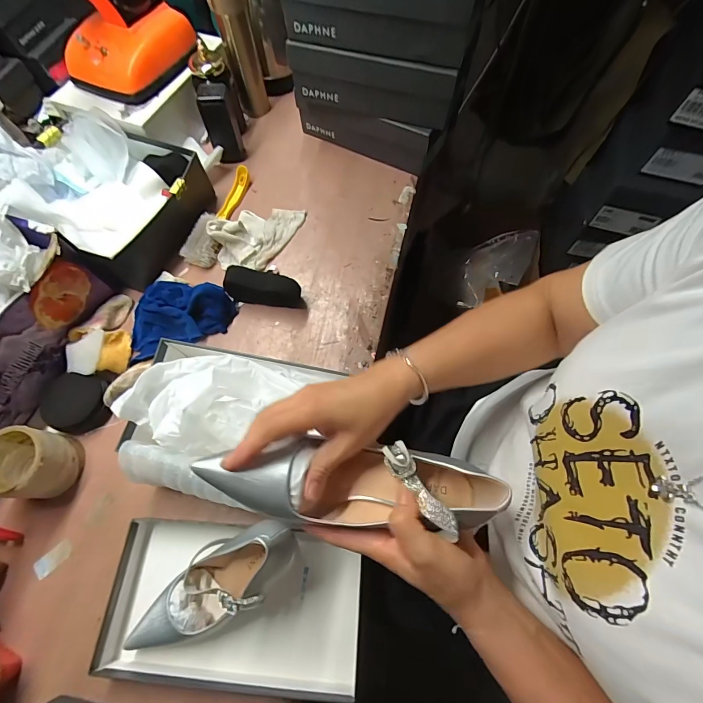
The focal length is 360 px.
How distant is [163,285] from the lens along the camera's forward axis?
23.68 inches

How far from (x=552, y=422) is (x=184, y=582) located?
441mm

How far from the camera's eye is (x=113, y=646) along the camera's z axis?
436 mm

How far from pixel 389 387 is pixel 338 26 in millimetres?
592

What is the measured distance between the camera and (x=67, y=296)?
1.810 ft

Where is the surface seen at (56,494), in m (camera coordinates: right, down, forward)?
(-0.424, 0.206, 0.513)

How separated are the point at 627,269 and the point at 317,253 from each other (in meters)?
0.49

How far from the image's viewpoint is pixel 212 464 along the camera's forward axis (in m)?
0.29

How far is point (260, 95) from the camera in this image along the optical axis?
2.596 ft

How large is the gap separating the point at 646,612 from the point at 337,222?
0.66m

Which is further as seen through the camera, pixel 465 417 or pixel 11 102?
pixel 11 102

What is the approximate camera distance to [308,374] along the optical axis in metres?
0.47

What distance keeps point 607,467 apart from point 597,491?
1.7 cm

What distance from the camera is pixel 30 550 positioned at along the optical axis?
0.49 m

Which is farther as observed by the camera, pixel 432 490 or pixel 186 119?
pixel 186 119

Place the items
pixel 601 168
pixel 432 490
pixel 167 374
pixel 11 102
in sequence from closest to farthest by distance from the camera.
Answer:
pixel 432 490
pixel 167 374
pixel 601 168
pixel 11 102

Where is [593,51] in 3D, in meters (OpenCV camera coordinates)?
(0.461, -0.570, 0.680)

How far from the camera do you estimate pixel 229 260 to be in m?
0.65

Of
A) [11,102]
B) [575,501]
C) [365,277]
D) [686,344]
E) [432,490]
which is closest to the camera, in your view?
[686,344]

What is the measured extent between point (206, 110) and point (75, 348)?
1.567 feet

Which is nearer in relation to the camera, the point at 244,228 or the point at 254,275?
the point at 254,275

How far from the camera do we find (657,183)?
60.9 centimetres

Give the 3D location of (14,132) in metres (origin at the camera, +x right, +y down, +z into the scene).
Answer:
(-0.633, -0.412, 0.671)
